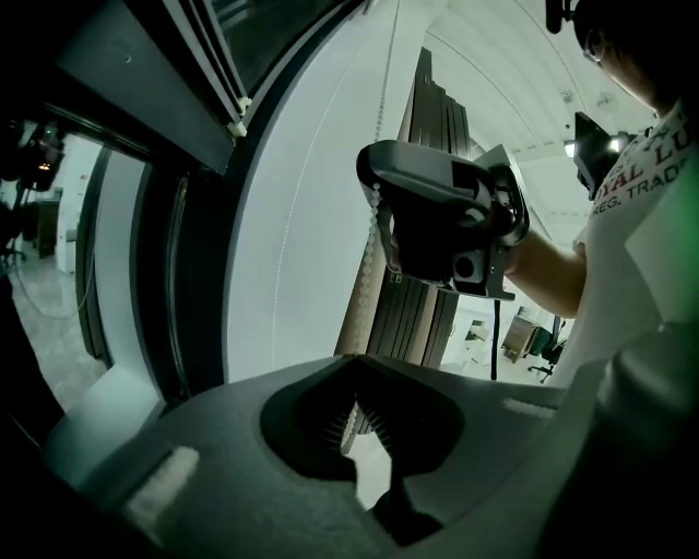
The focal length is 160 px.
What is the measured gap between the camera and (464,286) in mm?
137

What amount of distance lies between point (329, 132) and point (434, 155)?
0.916 ft

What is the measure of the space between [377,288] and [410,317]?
0.206m

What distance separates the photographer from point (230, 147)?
197mm

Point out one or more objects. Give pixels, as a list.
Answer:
- dark frame post [191, 274]

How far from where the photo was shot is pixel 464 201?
94 millimetres

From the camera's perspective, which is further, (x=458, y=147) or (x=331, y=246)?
(x=458, y=147)

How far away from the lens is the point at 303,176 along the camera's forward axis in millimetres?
265

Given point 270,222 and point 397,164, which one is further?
point 270,222

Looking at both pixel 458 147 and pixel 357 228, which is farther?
pixel 458 147

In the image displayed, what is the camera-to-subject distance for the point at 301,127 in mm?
240

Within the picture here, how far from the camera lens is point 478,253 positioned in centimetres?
11.6

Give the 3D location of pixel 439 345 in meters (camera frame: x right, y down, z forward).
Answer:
(0.386, 0.299, 0.636)

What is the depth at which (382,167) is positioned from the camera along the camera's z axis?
0.280ft

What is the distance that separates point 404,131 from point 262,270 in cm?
48.1

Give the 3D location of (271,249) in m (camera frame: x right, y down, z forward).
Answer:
(-0.143, -0.050, 0.278)

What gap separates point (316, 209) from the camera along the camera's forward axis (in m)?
0.284

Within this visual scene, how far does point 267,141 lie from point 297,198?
0.128m
